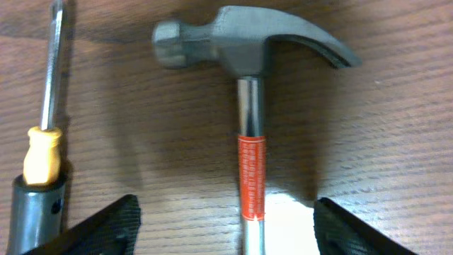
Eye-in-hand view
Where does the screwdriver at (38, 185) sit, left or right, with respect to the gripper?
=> Left
